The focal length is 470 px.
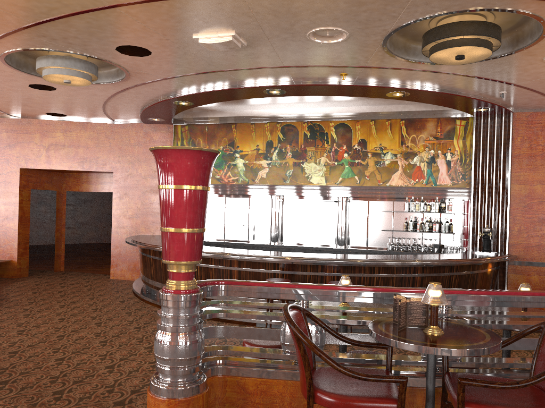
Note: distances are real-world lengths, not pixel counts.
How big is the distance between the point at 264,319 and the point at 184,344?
21.2 inches

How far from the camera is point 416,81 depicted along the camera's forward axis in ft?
22.2

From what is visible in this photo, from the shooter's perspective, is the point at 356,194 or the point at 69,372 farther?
the point at 356,194

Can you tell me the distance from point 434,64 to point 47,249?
52.3 feet

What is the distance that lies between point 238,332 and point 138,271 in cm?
824

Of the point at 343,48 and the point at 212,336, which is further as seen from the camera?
the point at 343,48

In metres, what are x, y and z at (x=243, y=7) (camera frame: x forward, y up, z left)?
(4.43, 1.91, 0.27)

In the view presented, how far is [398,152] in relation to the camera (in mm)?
9213

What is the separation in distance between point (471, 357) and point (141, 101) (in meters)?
7.35

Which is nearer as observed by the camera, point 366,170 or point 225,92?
point 225,92

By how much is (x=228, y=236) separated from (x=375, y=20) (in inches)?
261

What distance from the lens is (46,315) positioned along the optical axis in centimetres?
710

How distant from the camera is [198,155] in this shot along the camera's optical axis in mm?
2458

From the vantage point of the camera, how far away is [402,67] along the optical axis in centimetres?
613

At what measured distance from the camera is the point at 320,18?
4.65 m

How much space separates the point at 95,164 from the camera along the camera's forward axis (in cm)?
1073

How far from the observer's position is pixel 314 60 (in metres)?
5.96

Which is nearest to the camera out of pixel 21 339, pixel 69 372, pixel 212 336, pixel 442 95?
pixel 212 336

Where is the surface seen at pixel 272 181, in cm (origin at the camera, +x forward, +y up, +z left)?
(997, 62, 1)

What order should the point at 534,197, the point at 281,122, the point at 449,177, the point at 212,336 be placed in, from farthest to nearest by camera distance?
the point at 281,122 > the point at 449,177 > the point at 534,197 > the point at 212,336

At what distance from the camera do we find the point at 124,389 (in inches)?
172

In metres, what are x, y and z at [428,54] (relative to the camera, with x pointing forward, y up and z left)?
(5.35, 1.77, -1.77)

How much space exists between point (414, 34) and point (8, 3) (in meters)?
4.32
